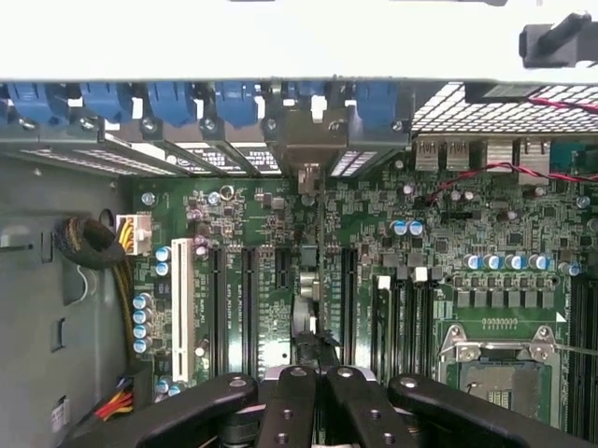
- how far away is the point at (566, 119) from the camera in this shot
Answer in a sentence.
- The depth is 16.4 cm.
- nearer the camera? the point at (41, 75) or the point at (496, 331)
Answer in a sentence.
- The point at (41, 75) is closest.
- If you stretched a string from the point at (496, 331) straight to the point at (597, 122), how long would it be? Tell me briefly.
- About 12.9 cm.
